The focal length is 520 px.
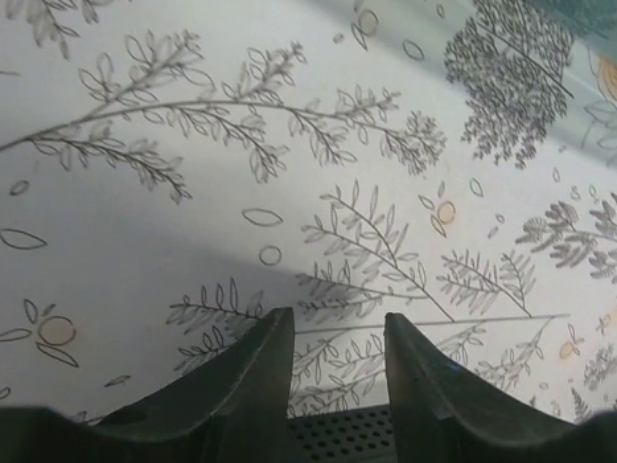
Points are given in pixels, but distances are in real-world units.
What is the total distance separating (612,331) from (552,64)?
13.8 cm

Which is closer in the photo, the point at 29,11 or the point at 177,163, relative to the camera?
the point at 29,11

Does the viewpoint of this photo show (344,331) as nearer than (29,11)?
No

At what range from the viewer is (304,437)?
0.503 ft

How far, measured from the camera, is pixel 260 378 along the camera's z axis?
95 millimetres

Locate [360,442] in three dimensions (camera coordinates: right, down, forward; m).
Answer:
(0.016, 0.066, 0.157)

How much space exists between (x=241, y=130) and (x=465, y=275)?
97 mm

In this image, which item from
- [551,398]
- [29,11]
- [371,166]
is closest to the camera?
[29,11]

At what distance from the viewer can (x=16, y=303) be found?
11.9 cm

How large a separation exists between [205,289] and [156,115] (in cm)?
4.5

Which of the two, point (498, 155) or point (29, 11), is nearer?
point (29, 11)

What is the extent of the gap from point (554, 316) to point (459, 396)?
0.15 metres

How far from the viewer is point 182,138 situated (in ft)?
0.41

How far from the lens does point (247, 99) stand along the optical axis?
130 mm

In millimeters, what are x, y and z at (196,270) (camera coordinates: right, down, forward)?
(-29, 10, 136)

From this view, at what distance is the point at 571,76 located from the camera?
6.97 inches

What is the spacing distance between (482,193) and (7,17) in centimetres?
13.8

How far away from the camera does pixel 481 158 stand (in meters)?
0.17

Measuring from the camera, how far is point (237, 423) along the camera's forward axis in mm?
75

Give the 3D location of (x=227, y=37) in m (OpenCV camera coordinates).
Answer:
(-0.018, -0.045, 0.124)

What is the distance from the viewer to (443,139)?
0.524 feet

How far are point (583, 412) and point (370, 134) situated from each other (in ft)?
0.64

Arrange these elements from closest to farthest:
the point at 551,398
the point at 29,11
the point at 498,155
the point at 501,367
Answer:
the point at 29,11, the point at 498,155, the point at 501,367, the point at 551,398
